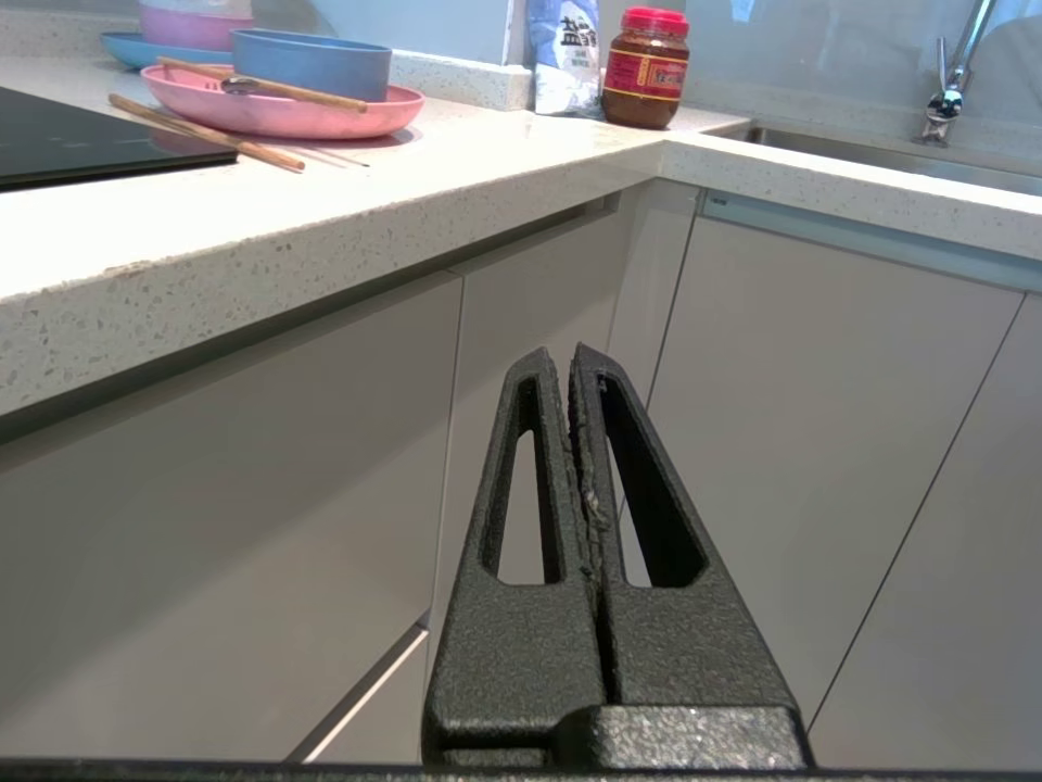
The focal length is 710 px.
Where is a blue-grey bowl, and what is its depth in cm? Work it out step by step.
Pixel: (323, 63)
Opposite edges: (233, 45), (388, 76)
Size in the image = √((388 - 233)² + (76 - 45)²) = 158 px
Physical size ≈ 10.4 cm
Distance from the camera = focal length × physical size / size in the image = 710 × 10.4 / 158 = 46.7 cm
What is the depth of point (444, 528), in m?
0.61
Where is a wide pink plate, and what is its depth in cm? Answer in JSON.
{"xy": [265, 115], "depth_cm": 45.9}
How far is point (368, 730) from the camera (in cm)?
60.8
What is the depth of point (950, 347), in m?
0.68
